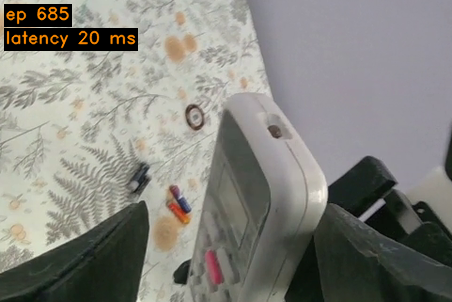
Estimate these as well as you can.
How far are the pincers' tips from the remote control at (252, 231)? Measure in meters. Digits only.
0.021
